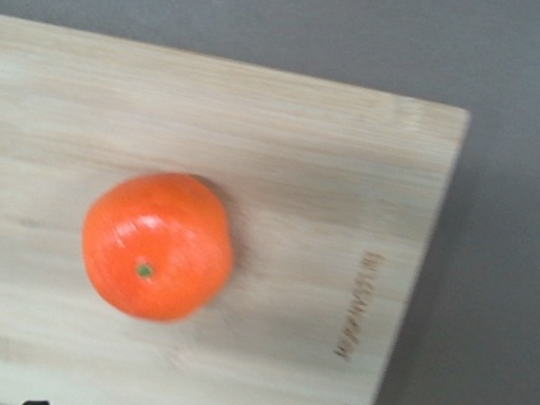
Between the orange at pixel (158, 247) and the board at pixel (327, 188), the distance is 10 centimetres.
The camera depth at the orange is 23 centimetres.
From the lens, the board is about 27 centimetres away.
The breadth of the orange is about 7 centimetres.
